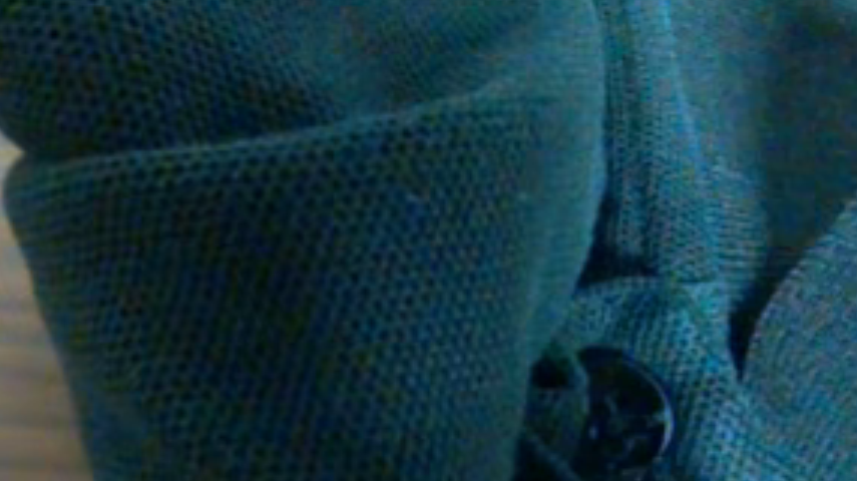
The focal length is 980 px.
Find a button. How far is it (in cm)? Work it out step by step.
Location: (629, 413)
Endpoints: (622, 475), (629, 355)
Size in pixels = sqrt((629 - 622)**2 + (475 - 355)**2) = 120 px
Real size ~ 1.3 cm
Distance from the camera = focal length * real size / size in pixels = 980 * 1.3 / 120 = 10.6 cm
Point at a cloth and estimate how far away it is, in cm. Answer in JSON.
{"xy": [464, 112], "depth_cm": 6.9}
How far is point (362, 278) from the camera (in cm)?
6.6
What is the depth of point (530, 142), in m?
0.07
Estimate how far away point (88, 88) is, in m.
0.07
